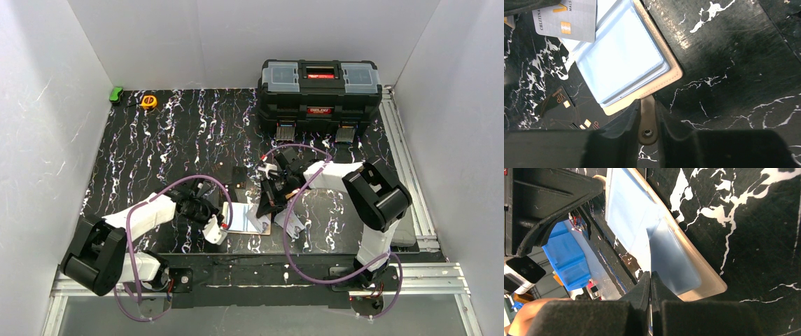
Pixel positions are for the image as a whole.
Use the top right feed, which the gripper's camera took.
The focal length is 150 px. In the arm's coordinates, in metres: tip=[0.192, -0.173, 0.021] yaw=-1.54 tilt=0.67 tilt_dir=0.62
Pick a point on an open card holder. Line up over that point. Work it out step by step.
Open card holder: at (623, 59)
Going straight down, the gripper lands at: (647, 103)
Error right in the image ≈ -0.024 m
Error up in the image ≈ 0.042 m
Image right, in the arm's axes = (cos(yaw), sin(yaw)) = (cos(-1.54), sin(-1.54)) = (0.031, -1.000)
Image up, in the arm's axes = (-sin(yaw), cos(yaw)) = (1.000, 0.031)
Move = error right × image right + error up × image up = -0.024 × (0.031, -1.000) + 0.042 × (1.000, 0.031) = (0.041, 0.025) m
Goal = tip + move = (0.192, -0.173) + (0.041, 0.025) = (0.233, -0.148) m
Length of the move = √(0.041² + 0.025²) = 0.048 m
Lined up already (within 0.02 m)? 0.048 ≥ 0.02, so no
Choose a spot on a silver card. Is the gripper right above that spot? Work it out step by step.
Silver card: at (565, 17)
Going straight down, the gripper lands at: (647, 103)
Error right in the image ≈ -0.079 m
Error up in the image ≈ 0.080 m
Image right, in the arm's axes = (cos(yaw), sin(yaw)) = (cos(-1.54), sin(-1.54)) = (0.031, -1.000)
Image up, in the arm's axes = (-sin(yaw), cos(yaw)) = (1.000, 0.031)
Move = error right × image right + error up × image up = -0.079 × (0.031, -1.000) + 0.080 × (1.000, 0.031) = (0.078, 0.081) m
Goal = tip + move = (0.192, -0.173) + (0.078, 0.081) = (0.270, -0.092) m
Length of the move = √(0.078² + 0.081²) = 0.112 m
Lined up (within 0.02 m)? 0.112 ≥ 0.02, so no
